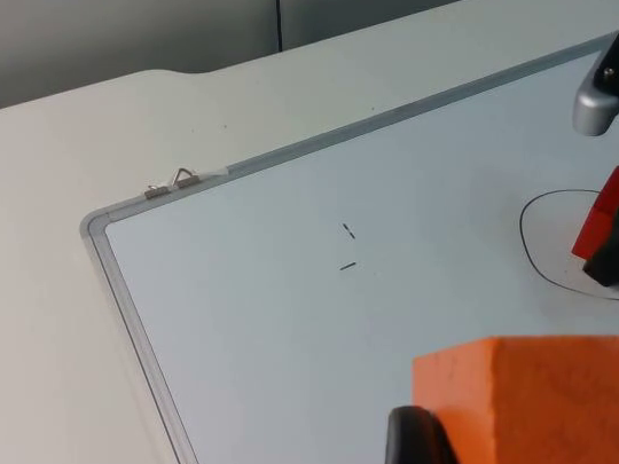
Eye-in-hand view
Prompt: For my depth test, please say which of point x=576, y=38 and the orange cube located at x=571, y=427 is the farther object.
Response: Point x=576, y=38

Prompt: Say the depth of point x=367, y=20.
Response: 813 mm

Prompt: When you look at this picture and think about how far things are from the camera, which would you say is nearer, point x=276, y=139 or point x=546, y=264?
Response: Point x=546, y=264

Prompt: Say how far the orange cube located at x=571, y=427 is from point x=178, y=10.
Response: 693 mm

